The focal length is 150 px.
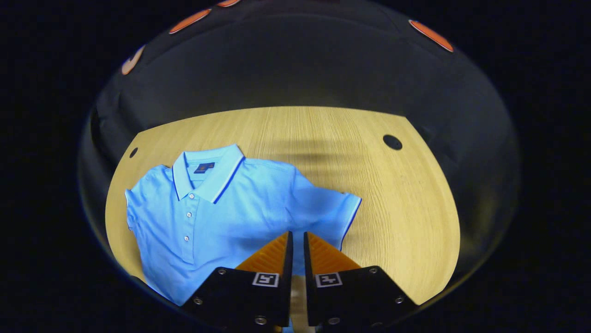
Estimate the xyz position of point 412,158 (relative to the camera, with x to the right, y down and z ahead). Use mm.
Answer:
(267, -30, 264)

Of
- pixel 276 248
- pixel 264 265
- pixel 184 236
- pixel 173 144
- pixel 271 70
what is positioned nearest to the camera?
pixel 264 265

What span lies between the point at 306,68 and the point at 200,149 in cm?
31.1

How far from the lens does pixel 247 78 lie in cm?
26.9

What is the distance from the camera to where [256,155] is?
0.875 ft

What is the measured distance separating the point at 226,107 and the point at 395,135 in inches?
18.13

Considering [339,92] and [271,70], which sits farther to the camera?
[339,92]

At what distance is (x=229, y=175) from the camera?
22.9cm

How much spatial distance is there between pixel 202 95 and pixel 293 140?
0.967ft

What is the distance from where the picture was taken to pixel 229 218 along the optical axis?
0.613ft

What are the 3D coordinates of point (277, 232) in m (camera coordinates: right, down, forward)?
(-0.026, 0.096, 0.184)

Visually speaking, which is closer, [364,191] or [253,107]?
[364,191]

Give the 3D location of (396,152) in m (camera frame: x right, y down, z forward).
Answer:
(0.223, -0.045, 0.274)

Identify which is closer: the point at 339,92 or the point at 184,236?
the point at 184,236

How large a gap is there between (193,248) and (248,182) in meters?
0.158

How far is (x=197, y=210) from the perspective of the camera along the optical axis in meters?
0.192

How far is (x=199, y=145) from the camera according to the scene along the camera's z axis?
28.4 cm

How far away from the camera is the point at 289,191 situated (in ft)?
0.719

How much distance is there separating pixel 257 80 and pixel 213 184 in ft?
0.901

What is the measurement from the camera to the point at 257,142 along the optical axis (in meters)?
0.286

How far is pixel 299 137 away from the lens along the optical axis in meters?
0.293

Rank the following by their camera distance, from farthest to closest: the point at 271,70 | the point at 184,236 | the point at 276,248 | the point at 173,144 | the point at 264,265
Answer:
1. the point at 173,144
2. the point at 271,70
3. the point at 184,236
4. the point at 276,248
5. the point at 264,265

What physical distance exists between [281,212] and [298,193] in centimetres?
4.1
